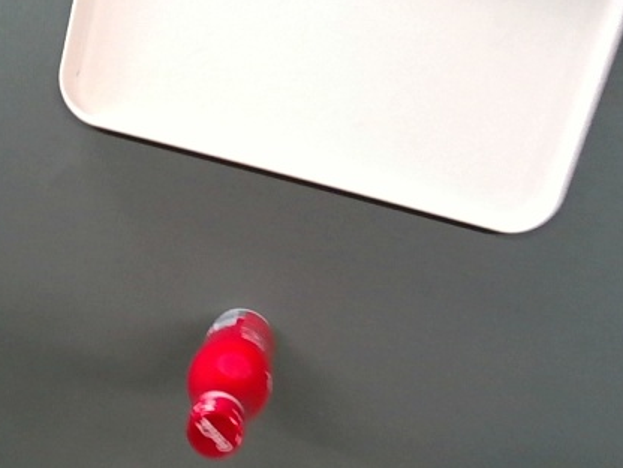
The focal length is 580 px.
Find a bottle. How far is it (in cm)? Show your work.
Position in the image: (228, 377)
Opposite edges: (187, 382), (271, 385)
Apparent size = √((271 - 187)² + (385 - 382)²) = 84 px
Actual size ≈ 5.1 cm
Distance = focal length · actual size / apparent size = 580 · 5.1 / 84 = 35.2 cm
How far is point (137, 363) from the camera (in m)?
0.470
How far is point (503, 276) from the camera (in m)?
0.438
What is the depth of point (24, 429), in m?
0.487
